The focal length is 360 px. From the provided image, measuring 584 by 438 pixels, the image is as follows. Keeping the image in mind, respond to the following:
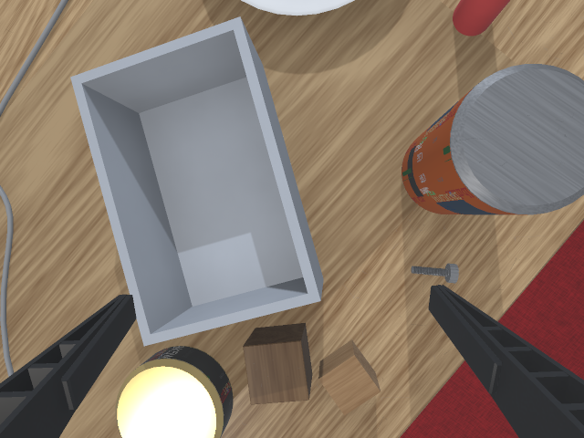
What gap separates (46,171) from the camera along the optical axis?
311mm

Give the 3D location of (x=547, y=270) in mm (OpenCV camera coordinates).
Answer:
(728, 147, 1017)

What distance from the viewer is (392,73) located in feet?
0.91

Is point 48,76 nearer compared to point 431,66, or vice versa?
point 431,66

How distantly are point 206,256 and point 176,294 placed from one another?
3.7 cm

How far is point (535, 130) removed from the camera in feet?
0.50

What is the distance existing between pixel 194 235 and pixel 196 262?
0.02 m

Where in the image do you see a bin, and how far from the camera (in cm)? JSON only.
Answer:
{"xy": [198, 184], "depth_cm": 29.2}

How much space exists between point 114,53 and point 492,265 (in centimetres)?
35.0

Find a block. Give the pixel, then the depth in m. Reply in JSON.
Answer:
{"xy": [349, 378], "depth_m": 0.253}

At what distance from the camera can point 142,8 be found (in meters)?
0.30

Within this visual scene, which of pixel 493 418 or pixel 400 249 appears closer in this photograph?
pixel 400 249

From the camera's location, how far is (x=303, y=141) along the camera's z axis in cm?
28.5

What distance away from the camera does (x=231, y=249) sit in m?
0.29

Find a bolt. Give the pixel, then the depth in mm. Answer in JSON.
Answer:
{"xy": [432, 271], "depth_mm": 267}

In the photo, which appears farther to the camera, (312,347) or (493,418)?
(493,418)

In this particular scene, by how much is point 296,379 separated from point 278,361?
17 mm

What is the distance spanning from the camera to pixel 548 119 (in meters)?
0.15

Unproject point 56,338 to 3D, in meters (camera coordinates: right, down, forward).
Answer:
(-0.206, 0.105, 0.312)

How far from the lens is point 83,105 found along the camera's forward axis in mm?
229

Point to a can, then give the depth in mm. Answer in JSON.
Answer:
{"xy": [504, 147], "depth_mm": 154}

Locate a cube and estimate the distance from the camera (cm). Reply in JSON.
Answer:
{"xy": [278, 364], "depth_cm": 24.8}
